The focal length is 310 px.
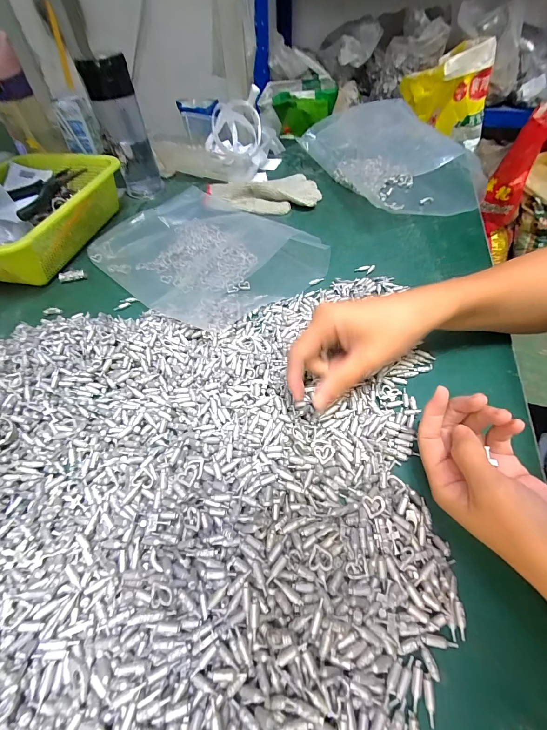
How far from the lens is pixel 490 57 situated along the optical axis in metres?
1.067

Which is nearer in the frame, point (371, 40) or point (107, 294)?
point (107, 294)

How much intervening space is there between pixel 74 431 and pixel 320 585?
22.6 cm

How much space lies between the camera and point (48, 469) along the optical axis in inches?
10.01

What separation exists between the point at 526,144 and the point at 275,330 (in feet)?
4.944

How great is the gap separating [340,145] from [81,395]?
0.605 m

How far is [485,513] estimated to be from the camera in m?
0.176

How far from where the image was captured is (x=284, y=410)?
0.266 meters

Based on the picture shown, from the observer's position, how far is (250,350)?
1.028 ft

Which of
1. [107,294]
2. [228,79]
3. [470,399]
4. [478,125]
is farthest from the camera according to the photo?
[478,125]

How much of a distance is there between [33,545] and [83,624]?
0.219 ft

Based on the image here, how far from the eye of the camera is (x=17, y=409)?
271 mm

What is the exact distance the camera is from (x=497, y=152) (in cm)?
131.4

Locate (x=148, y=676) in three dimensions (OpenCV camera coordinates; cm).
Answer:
(-6.9, 17.1, 17.0)

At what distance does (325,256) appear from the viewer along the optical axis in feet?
1.237

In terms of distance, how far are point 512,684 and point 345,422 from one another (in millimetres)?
173

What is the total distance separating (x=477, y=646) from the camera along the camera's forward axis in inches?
7.22

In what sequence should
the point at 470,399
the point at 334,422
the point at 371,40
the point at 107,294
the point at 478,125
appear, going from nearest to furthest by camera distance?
the point at 470,399, the point at 334,422, the point at 107,294, the point at 478,125, the point at 371,40

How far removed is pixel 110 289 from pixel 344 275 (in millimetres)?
306

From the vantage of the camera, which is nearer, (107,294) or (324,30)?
(107,294)

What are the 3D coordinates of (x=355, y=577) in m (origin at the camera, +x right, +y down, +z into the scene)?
(0.052, 0.133, 0.194)

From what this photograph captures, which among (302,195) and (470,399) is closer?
(470,399)

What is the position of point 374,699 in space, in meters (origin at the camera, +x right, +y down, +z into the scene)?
(0.054, 0.181, 0.167)
